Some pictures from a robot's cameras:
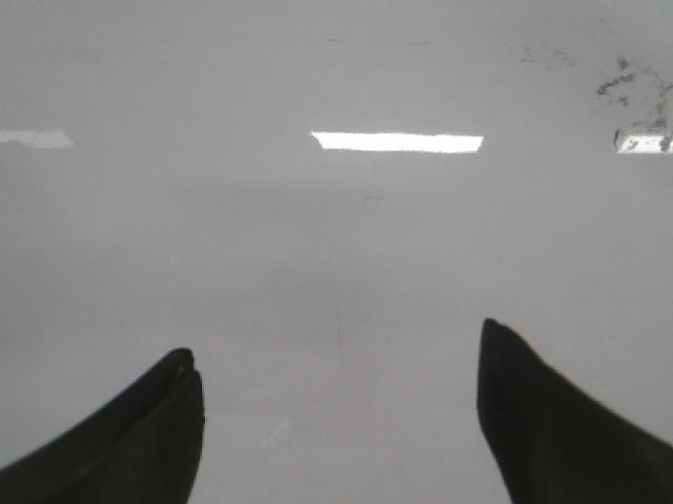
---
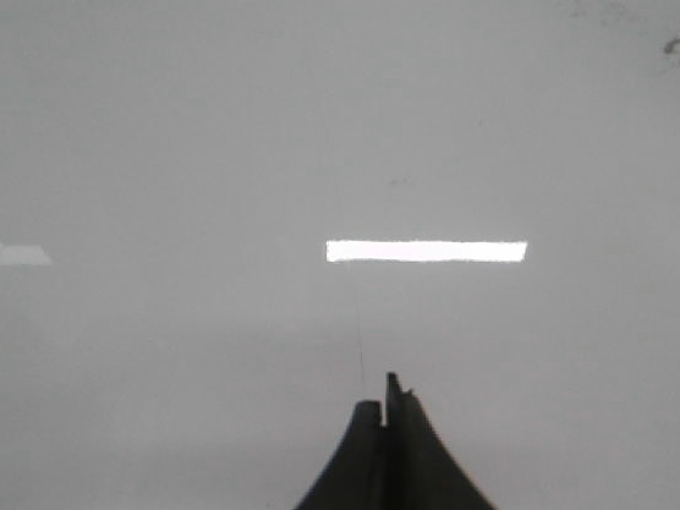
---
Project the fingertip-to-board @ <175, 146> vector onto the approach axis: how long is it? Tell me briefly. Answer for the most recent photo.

About 0.228 metres.

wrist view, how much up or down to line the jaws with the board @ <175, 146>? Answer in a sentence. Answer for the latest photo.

Shift 0.024 metres up to line up.

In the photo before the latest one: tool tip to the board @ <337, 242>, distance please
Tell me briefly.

roughly 0.230 metres

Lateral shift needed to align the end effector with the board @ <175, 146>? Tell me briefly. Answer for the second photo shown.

Estimate: 0.113 metres left.

